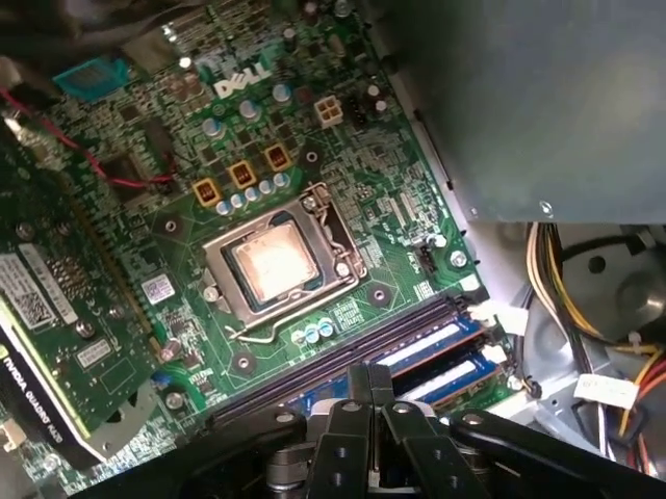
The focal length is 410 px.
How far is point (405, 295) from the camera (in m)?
0.21
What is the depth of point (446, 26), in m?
0.14
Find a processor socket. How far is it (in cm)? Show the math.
Position in the image: (292, 259)
Opposite edges: (220, 293), (347, 229)
Size in pixels = sqrt((347 - 220)**2 + (293 - 229)**2) = 142 px
Actual size ~ 6.8 cm
Distance = focal length * actual size / size in pixels = 410 * 6.8 / 142 = 19.6 cm
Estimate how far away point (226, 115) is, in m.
0.19
